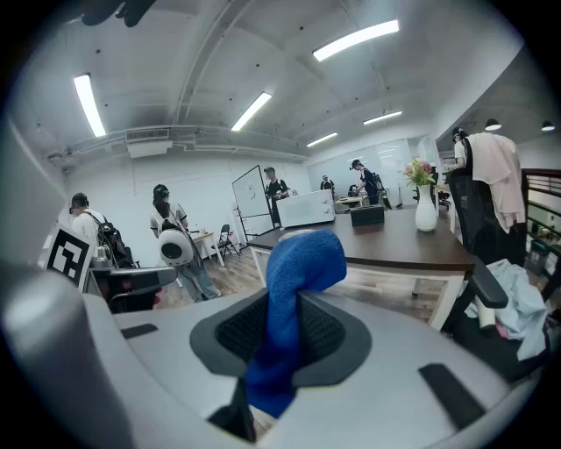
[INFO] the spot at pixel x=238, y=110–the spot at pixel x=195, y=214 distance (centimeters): 287
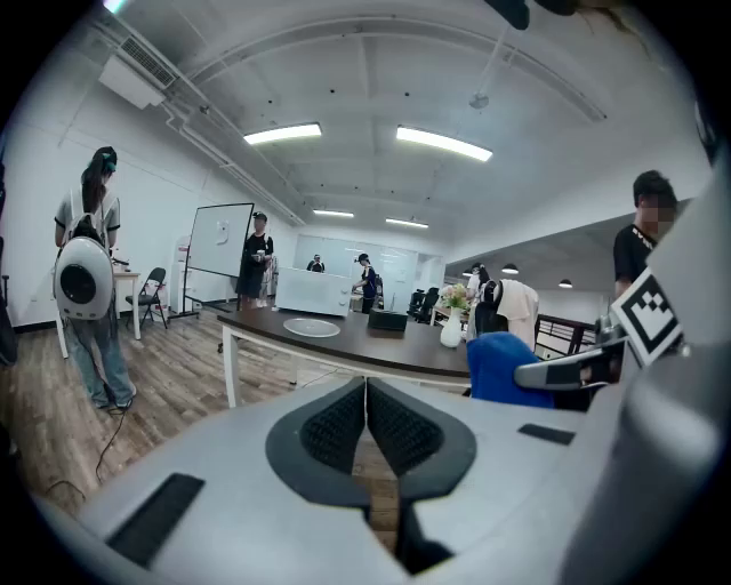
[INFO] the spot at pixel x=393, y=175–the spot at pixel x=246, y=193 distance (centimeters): 365
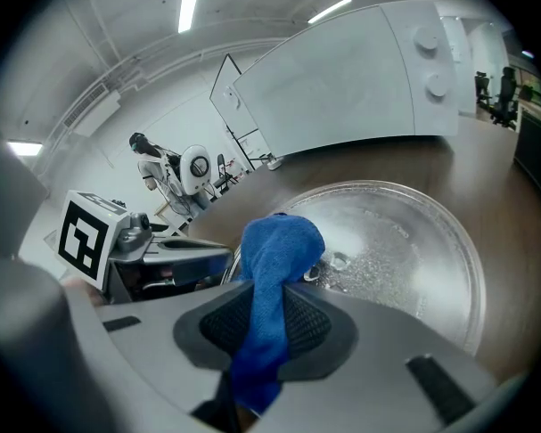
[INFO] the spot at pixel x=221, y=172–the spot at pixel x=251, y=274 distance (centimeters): 264
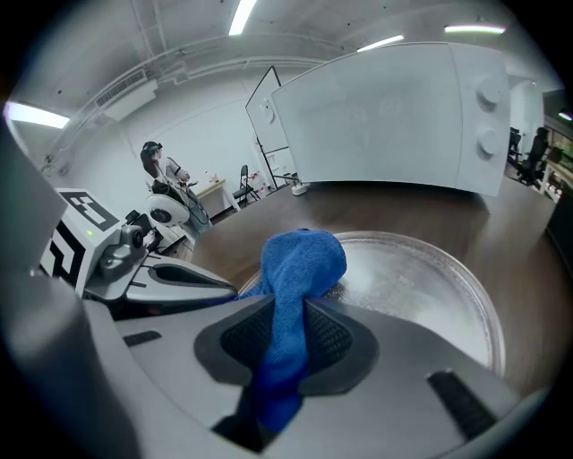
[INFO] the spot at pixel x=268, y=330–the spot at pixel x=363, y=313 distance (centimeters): 7
